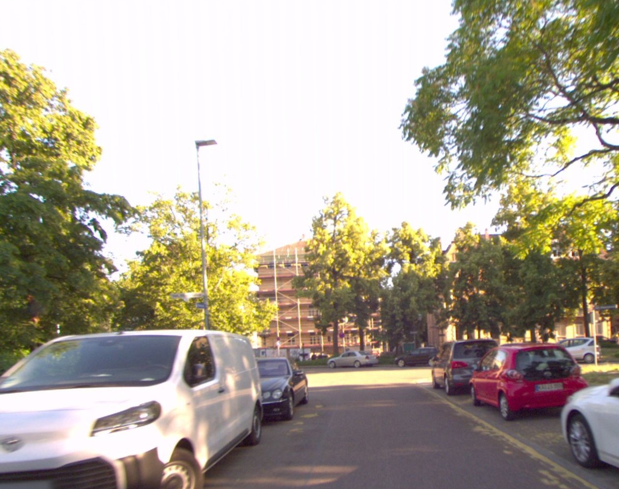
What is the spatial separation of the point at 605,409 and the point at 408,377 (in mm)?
19061

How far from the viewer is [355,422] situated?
30.9 ft

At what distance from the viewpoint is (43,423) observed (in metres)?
3.89

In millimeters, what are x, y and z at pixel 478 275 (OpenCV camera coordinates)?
(14305, 2328, 36468)

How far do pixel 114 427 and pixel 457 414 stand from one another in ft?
27.2

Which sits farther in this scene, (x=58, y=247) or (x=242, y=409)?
(x=58, y=247)

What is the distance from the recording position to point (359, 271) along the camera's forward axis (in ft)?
151

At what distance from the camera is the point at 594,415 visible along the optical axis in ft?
13.6

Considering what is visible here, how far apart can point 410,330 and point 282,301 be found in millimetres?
31770

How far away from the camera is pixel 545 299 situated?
3010cm

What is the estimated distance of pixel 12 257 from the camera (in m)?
12.9

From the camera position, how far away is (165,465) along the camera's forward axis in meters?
3.96

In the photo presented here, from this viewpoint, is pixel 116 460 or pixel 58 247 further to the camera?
pixel 58 247

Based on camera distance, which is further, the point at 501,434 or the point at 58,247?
the point at 58,247

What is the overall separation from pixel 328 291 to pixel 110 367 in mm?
39490

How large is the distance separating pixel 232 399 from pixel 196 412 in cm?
132

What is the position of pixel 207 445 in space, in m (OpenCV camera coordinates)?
(-1.17, 2.28, 5.04)

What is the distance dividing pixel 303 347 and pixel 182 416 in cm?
5170

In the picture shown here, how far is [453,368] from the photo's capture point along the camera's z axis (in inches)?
460

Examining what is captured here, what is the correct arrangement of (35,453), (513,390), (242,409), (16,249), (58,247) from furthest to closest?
(58,247), (16,249), (513,390), (242,409), (35,453)

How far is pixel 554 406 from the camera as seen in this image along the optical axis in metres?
7.08

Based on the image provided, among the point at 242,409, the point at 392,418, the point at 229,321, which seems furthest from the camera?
the point at 229,321

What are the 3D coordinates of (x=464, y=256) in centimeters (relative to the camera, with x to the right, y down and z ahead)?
(1381, 79, 3901)
